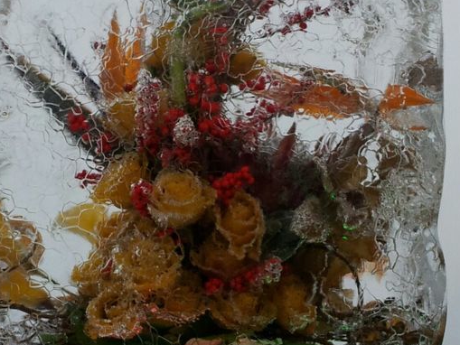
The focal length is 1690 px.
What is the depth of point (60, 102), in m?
1.600
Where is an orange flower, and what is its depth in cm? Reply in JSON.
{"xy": [12, 260], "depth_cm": 161.1}
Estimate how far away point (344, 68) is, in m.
1.587
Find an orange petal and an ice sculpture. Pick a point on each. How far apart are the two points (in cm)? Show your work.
Orange petal: at (113, 61), depth ≈ 158.8 cm
Ice sculpture: at (193, 143), depth ≈ 155.2 cm
Gap in the image plane ≈ 10.8 cm
Depth gap = 158.8 - 155.2 = 3.6 cm
Straight-line distance = √(gap in the image plane² + depth gap²) = √(10.8² + 3.6²) = 11.4 cm
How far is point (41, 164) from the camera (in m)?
1.606
